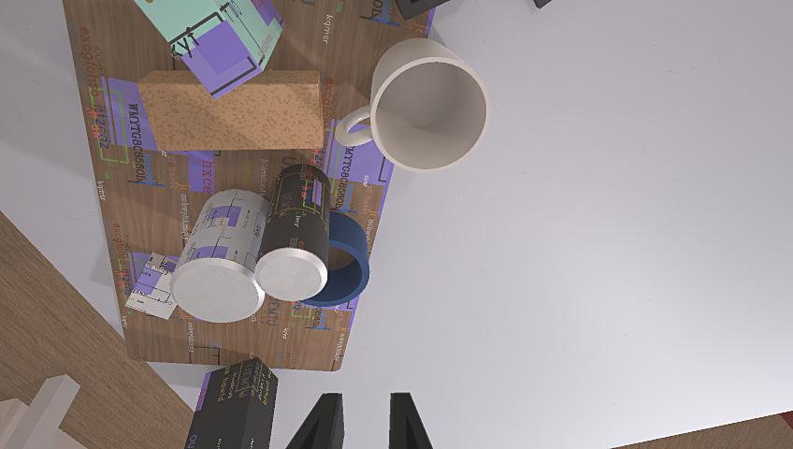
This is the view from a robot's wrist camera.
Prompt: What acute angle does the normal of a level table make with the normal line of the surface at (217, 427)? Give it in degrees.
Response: 90

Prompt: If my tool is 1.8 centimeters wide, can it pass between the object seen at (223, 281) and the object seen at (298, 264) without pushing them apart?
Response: nope

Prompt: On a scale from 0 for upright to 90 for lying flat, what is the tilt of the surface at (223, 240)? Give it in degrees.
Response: 0

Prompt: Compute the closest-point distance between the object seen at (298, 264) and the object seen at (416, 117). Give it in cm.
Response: 5.2

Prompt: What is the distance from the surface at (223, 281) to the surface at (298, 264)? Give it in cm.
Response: 7.7

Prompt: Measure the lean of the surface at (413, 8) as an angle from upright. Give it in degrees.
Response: 89

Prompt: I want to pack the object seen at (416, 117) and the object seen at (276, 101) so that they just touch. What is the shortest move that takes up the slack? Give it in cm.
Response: 1.2

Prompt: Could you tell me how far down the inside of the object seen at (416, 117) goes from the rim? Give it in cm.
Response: 7.1

